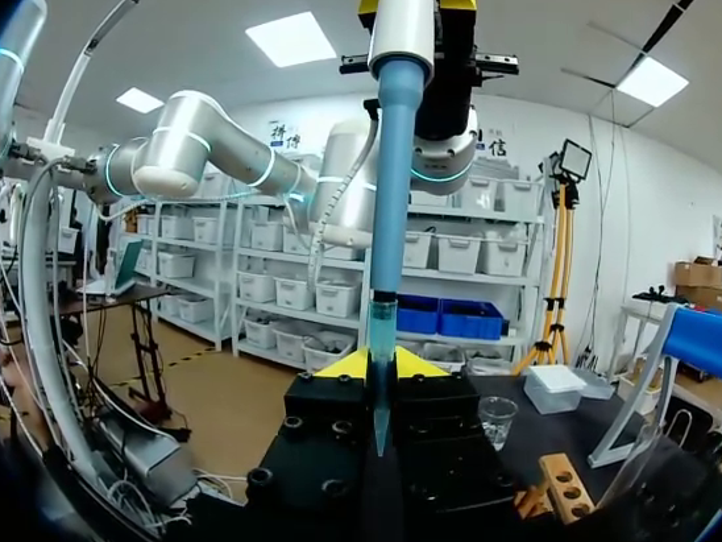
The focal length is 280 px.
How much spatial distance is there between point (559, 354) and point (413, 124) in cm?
268.1

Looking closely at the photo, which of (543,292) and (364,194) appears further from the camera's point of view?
(543,292)

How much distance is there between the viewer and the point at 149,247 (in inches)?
113.97

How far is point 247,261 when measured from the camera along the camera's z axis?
104.51 inches

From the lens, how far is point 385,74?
0.078 meters

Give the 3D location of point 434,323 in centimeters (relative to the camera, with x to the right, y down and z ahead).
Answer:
(46.8, 34.6, 173.7)

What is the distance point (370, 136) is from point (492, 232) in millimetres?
1570

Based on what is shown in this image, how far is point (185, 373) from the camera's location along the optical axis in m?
1.716

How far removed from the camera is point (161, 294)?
1.182 meters

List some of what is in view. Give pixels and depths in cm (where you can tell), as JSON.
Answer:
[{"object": "beaker", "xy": [496, 418]}, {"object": "pipette", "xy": [391, 139], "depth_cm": 8.0}, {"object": "rack", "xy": [561, 485]}]

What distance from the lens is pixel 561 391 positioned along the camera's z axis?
1.364 ft

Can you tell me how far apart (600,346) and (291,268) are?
10.269 feet

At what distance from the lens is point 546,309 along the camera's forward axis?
5.048 ft

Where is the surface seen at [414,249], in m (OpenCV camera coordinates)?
(0.340, -0.134, 1.750)

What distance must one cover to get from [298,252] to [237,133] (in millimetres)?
1659

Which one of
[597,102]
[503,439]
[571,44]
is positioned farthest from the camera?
[597,102]

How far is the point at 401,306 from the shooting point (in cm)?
217.7

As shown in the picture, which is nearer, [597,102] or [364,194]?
[364,194]
